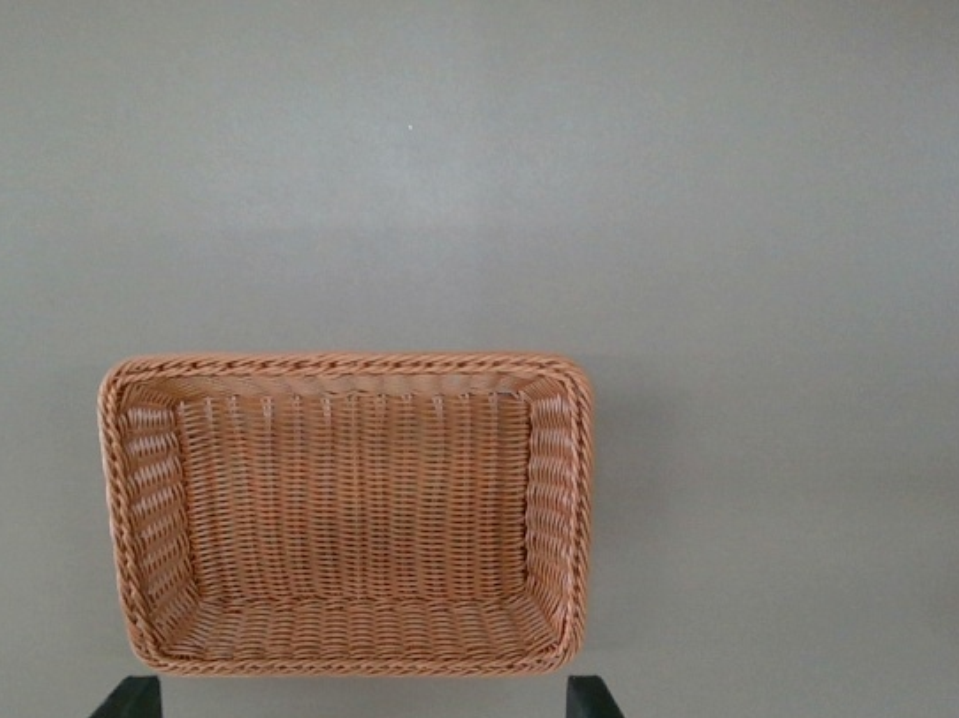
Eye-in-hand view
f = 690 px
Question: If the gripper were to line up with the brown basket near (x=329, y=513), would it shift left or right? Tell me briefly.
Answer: Left for the brown basket.

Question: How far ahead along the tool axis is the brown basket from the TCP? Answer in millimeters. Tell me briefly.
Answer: 383 mm along the approach axis.

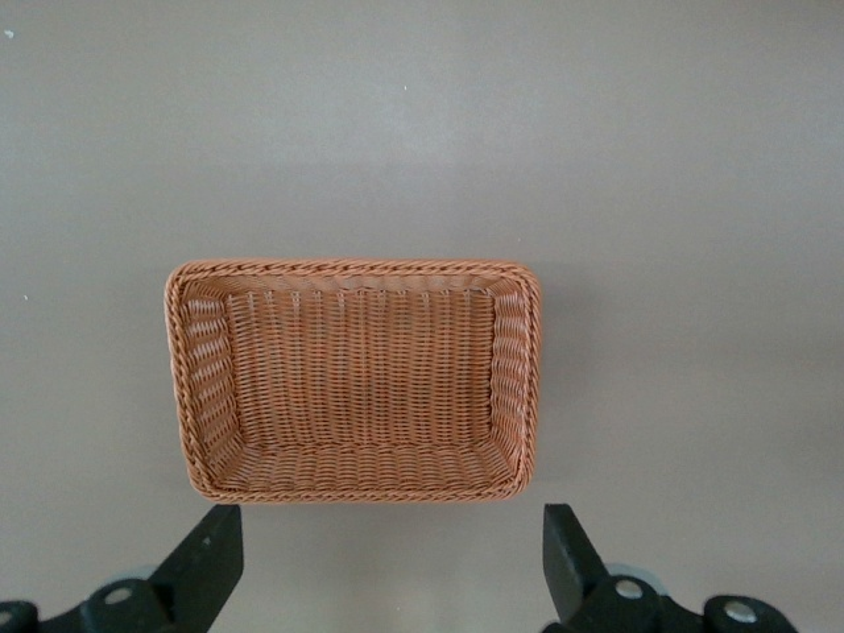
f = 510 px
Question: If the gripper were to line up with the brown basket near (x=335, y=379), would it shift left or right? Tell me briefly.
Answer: Left for the brown basket.

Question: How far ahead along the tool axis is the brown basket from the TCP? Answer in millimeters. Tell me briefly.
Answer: 376 mm along the approach axis.

